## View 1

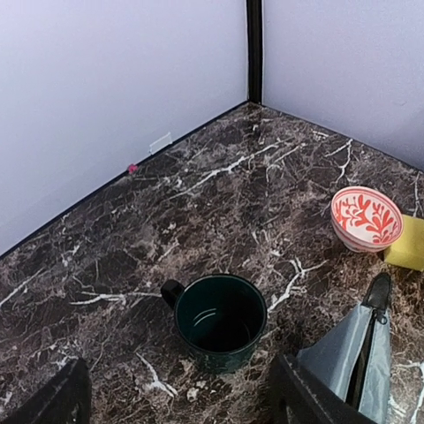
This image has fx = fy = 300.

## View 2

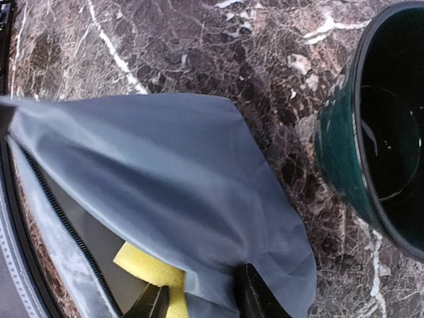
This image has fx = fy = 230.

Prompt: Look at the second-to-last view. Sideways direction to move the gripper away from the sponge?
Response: left

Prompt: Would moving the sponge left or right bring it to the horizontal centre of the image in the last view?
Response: right

